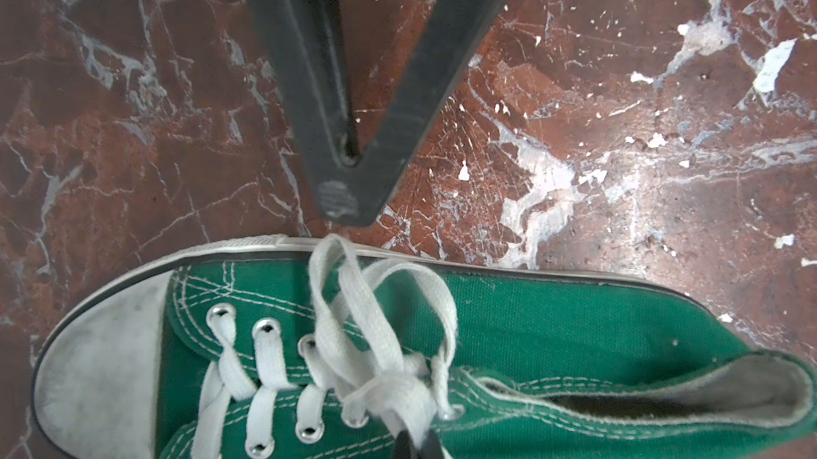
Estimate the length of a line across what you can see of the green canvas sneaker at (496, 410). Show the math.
Real size: about 23.5 cm
Edges: (44, 347), (767, 448)
Apparent size = sqrt((767 - 44)^2 + (448 - 347)^2) = 730 px
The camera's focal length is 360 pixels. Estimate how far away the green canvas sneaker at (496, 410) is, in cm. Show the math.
Distance = focal length * real size / apparent size = 360 * 23.5 / 730 = 11.6 cm
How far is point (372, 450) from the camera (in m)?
0.120
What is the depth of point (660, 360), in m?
0.119
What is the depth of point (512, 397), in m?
0.106
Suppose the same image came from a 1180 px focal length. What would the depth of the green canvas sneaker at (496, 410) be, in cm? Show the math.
Distance = focal length * real size / apparent size = 1180 * 23.5 / 730 = 38.0 cm
